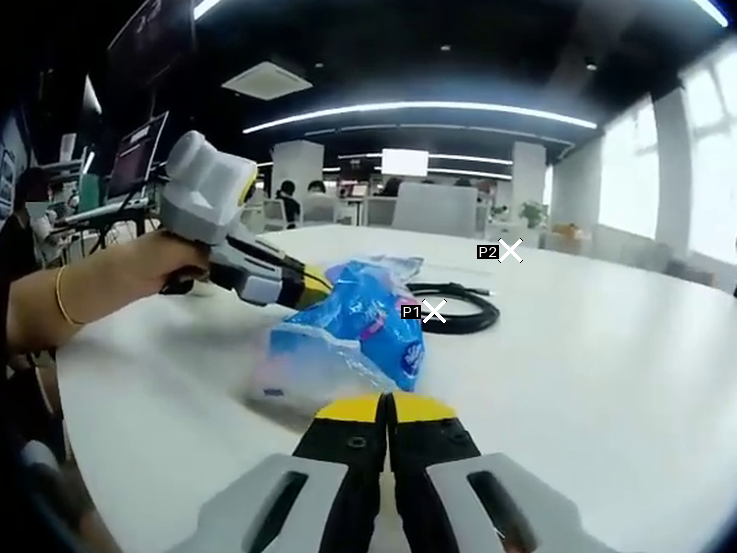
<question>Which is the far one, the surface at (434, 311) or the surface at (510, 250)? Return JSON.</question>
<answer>{"answer": "surface at (510, 250)"}</answer>
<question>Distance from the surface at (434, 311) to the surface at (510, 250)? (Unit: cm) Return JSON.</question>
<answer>{"answer_cm": 66.4}</answer>
